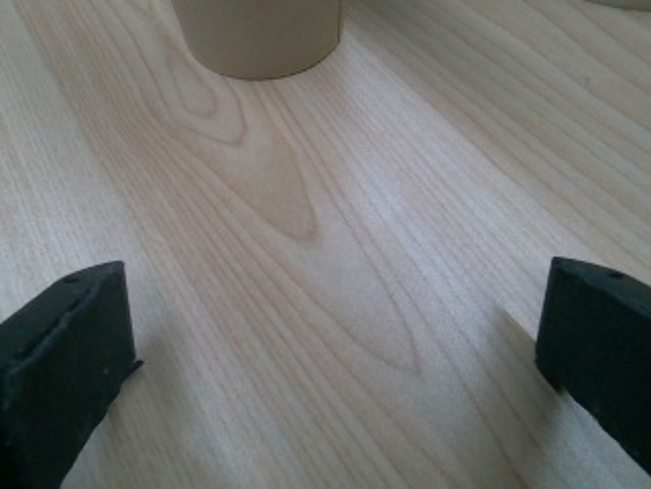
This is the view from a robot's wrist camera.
[request] How far away from the viewer does the surface at (361, 459) sit?
[reply] 8.8 cm
[request] I want to know how far the surface at (175, 168) is from the surface at (94, 78).
[reply] 4.6 cm
[request] Depth comparison between the surface at (82, 355) and the surface at (175, 168): which is farther?
[reply] the surface at (175, 168)
[request] Tell me the distance between the surface at (361, 459) and the surface at (281, 180).
[reply] 6.9 cm
[request] I'd like to know how much farther the surface at (281, 180) is than the surface at (529, 435) from where the camera is.
[reply] 2.6 cm
[request] How far away does the surface at (94, 78) sit from the point where this was shot?
[reply] 13.2 cm
[request] At what distance from the camera does the surface at (5, 41) appear?
[reply] 13.7 cm
